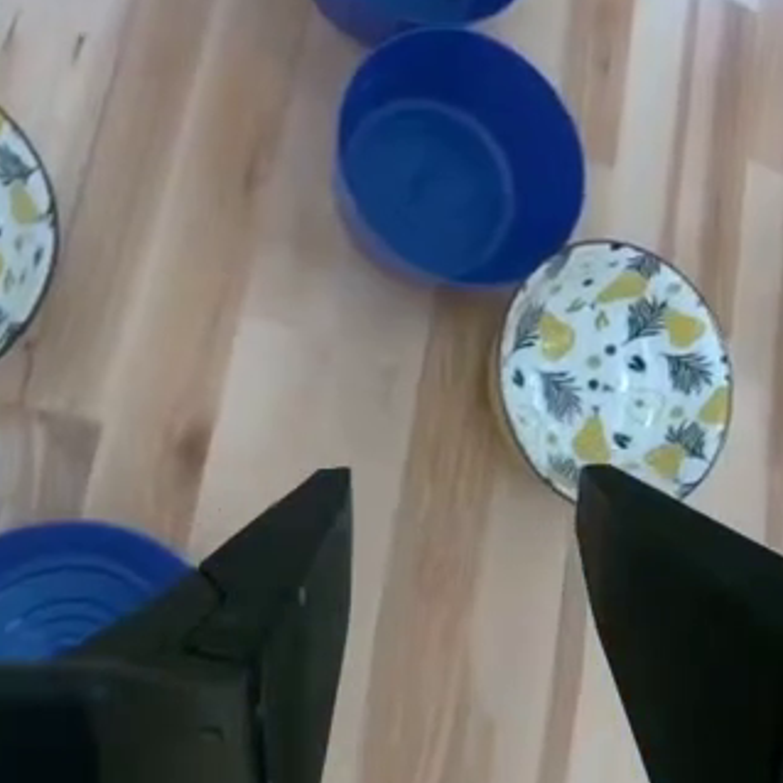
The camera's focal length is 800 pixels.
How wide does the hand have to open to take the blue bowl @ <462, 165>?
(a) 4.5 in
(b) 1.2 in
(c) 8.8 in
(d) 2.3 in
(a) 4.5 in
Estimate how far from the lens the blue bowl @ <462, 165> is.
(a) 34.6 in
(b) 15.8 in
(b) 15.8 in
